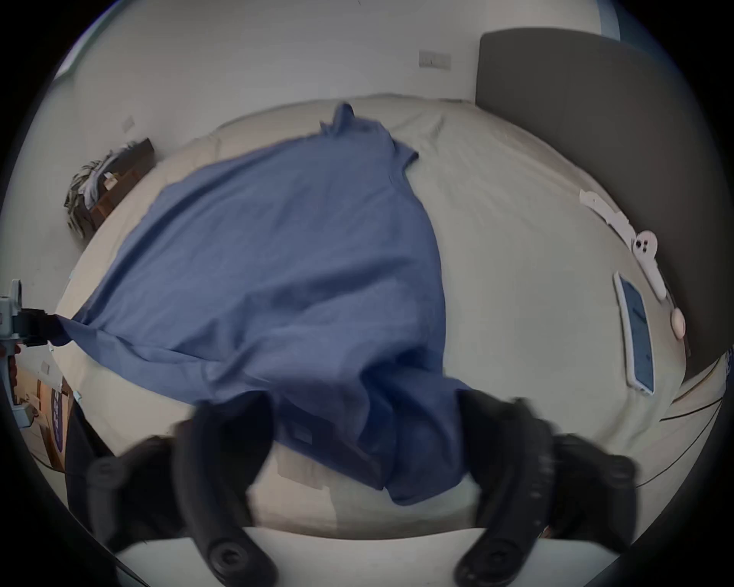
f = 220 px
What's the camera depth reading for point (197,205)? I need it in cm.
28.0 centimeters
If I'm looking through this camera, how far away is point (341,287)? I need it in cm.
16.8 centimeters
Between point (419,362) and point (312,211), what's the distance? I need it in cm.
20.3 centimeters
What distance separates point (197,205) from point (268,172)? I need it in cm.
14.1 centimeters
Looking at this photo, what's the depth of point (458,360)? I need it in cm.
13.5 centimeters
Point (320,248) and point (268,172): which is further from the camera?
point (268,172)
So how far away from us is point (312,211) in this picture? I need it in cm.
23.3 centimeters
